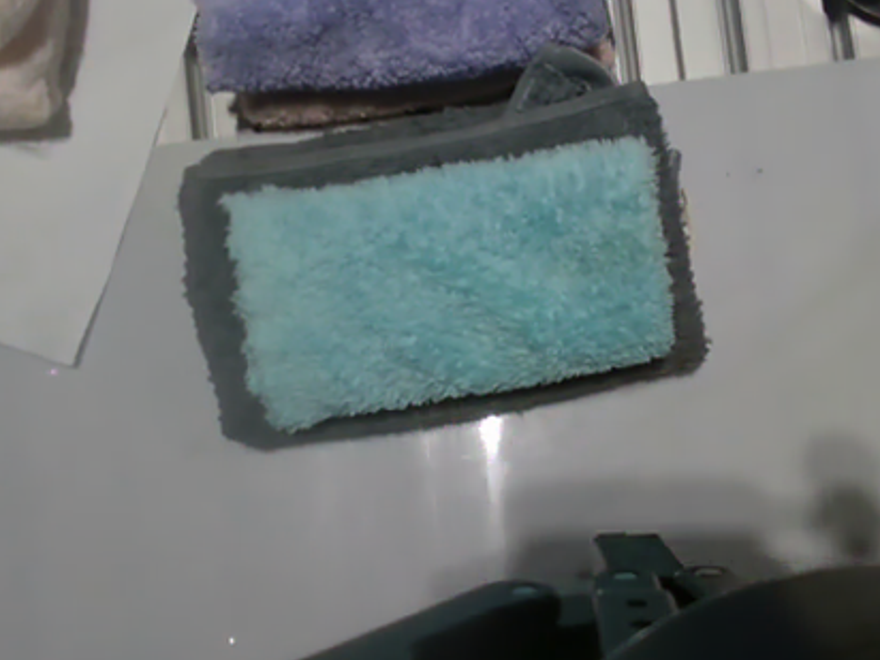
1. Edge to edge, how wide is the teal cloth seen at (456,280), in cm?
8.0 cm.
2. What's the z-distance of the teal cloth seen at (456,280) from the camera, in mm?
327 mm.
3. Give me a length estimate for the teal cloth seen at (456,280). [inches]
5.7 in.
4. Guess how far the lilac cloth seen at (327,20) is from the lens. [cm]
35.3 cm.
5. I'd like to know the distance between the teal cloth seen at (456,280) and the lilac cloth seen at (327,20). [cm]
11.0 cm.
